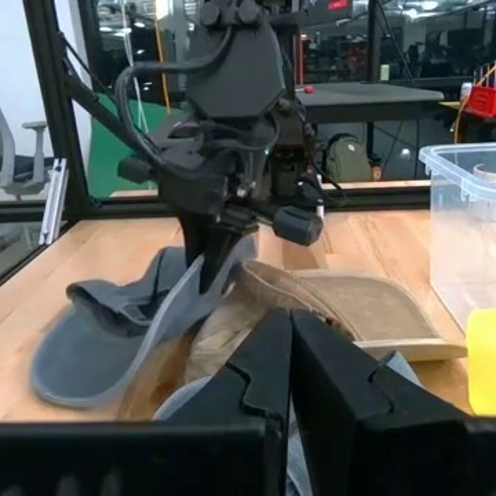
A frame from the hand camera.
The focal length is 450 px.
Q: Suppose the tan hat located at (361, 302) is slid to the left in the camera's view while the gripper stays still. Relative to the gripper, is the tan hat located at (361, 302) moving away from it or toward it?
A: Toward it.
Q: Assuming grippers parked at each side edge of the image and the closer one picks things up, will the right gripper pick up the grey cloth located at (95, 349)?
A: No.
